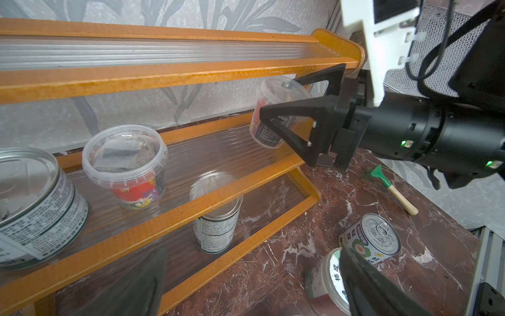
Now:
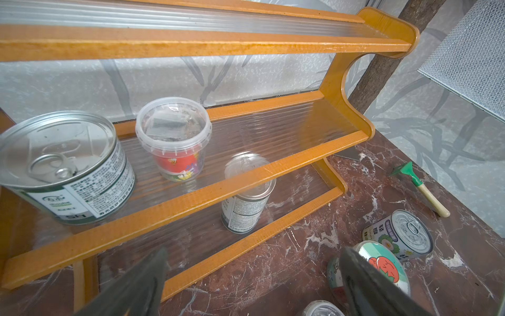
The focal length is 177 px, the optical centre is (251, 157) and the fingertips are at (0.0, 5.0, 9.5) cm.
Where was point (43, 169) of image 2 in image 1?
out of view
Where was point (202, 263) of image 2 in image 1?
[173, 291]
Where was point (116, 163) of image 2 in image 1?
[59, 199]
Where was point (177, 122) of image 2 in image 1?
[129, 151]
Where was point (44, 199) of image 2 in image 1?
out of view
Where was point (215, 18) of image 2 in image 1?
[162, 49]
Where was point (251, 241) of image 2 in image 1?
[226, 261]
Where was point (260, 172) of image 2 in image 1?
[225, 191]
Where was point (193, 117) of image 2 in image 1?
[147, 144]
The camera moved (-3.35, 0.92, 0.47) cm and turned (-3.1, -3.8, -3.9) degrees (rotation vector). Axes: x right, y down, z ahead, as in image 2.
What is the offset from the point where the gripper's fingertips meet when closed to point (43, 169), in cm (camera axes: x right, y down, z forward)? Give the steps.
In image 1: out of view, so can't triangulate
Depth by eye ≈ 12.5 cm
Right of the camera = (x − centre x) × depth / focal length = (43 − 251) × 12.5 / 177 = -14.7 cm
Down from the camera = (y − centre y) × depth / focal length = (169 − 157) × 12.5 / 177 = 0.8 cm
From the fingertips = (right, down, depth) − fingertips = (-14.7, 0.8, 12.5) − (0.0, 5.0, 9.5) = (-14.7, -4.2, 3.0) cm
Would closing now pinch that exact spot? no
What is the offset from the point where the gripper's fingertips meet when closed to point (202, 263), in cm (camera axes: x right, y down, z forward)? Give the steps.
In image 1: (173, 291)
Lens distortion: small
With the camera's turn undone = (173, 291) rotated by (3.1, 3.8, 3.9) degrees = (181, 268)
Shift in x = 181 − 202 = -21 px
Pixels from centre = 181 − 251 = -70 px
Depth = (focal length × move right − pixels from centre × move ahead) / shift = (177 × (-3.35) − (-70) × 0.47) / (-21) = (-592.95 − (-32.9)) / (-21) = -560.05 / (-21) = 26.7 cm
Right of the camera ≈ -7.4 cm
Down from the camera ≈ 15.1 cm
From the fingertips = (right, down, depth) − fingertips = (-7.4, 15.1, 26.7) − (0.0, 5.0, 9.5) = (-7.4, 10.1, 17.2) cm
Would closing now pinch that exact spot? no
